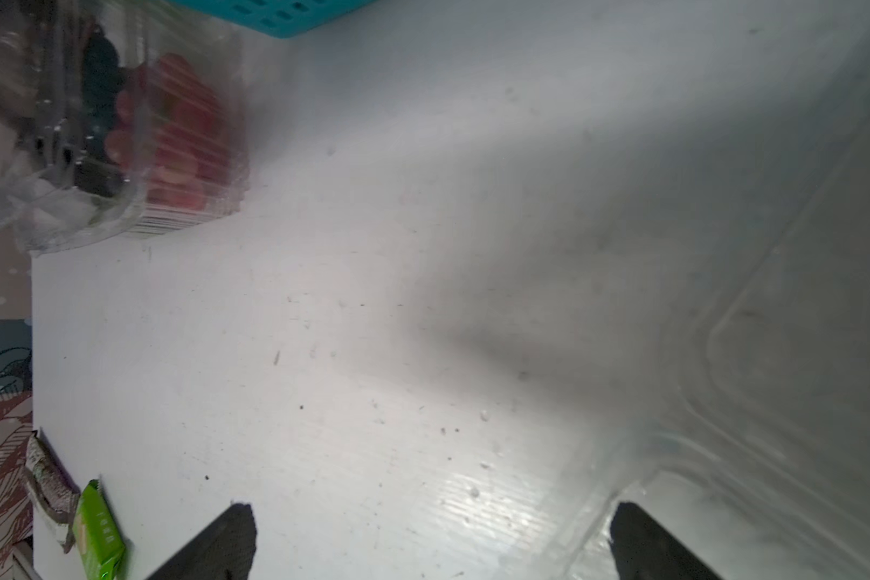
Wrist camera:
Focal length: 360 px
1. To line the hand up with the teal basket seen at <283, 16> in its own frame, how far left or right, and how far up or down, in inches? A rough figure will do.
left: 3 inches, up: 5 inches
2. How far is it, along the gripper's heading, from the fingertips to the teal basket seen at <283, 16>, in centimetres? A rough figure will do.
14 centimetres
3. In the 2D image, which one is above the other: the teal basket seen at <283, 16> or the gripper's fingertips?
the teal basket seen at <283, 16>
